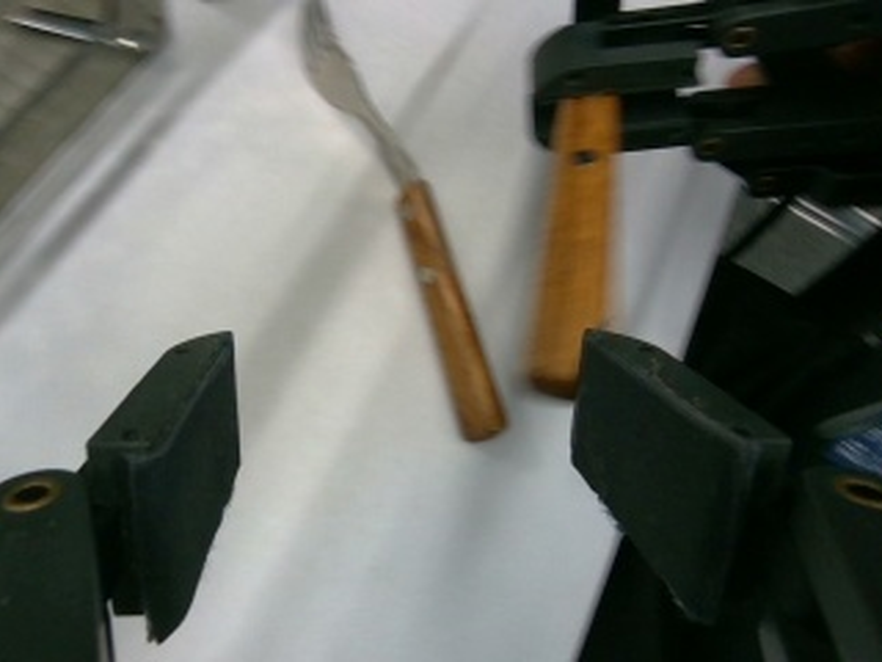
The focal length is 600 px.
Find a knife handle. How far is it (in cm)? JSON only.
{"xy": [456, 335], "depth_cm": 20.6}
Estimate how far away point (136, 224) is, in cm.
21.5
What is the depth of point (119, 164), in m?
0.221
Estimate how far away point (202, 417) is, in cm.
8.3
